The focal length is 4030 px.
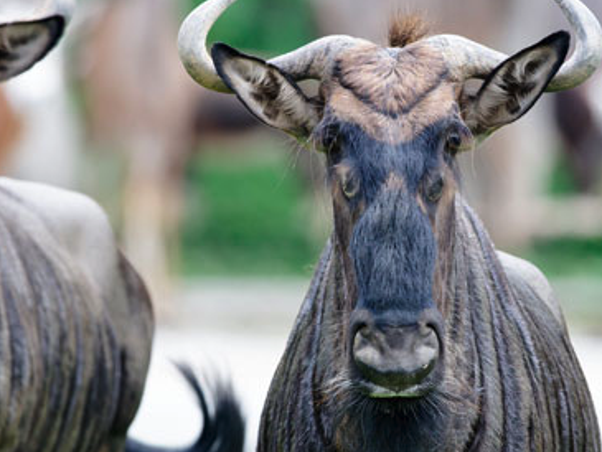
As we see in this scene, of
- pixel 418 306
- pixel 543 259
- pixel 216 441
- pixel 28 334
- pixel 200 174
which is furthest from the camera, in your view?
pixel 200 174

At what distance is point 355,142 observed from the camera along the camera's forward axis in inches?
486

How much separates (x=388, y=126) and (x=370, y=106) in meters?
0.14

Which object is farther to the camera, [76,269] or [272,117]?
[76,269]

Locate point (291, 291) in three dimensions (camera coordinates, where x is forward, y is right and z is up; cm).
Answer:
(4191, -10, -68)

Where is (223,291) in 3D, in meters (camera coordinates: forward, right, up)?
(43.35, -0.83, -0.70)

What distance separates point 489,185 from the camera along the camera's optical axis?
46514 mm

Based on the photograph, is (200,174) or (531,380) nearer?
(531,380)

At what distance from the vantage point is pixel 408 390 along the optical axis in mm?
11893

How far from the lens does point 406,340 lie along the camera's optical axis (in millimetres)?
11785

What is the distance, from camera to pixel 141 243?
41457mm

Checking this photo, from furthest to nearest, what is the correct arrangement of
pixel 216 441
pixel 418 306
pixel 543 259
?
1. pixel 543 259
2. pixel 216 441
3. pixel 418 306

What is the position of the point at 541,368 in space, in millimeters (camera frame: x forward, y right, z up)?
(13825, 828, -490)

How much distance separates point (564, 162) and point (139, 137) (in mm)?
18236

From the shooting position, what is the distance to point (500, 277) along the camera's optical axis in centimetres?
1388

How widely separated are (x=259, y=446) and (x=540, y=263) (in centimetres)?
3281

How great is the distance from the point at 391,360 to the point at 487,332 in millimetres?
1545

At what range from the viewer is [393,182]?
1215cm

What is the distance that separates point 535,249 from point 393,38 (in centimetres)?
3510

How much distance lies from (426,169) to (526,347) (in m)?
1.62

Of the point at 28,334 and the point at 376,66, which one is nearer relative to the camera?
the point at 376,66

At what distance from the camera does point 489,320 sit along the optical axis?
1333cm

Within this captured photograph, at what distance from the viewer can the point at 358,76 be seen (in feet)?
41.6
